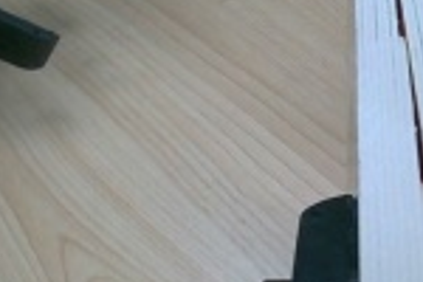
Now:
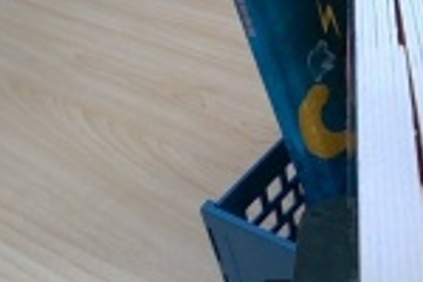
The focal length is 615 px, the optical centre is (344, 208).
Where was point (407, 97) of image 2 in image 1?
moved
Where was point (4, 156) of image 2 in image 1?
[273, 31]
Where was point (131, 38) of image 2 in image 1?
out of view
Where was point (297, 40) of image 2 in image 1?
out of view
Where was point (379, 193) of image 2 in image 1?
moved
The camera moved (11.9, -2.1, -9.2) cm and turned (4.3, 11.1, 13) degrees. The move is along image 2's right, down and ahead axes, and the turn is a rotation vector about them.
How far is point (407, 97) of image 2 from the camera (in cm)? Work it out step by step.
Same point in image 1: it moved, so can't triangulate
Depth ≈ 11.0 cm
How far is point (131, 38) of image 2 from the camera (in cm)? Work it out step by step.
Same point in image 1: out of view, so can't triangulate
Depth ≈ 55.6 cm
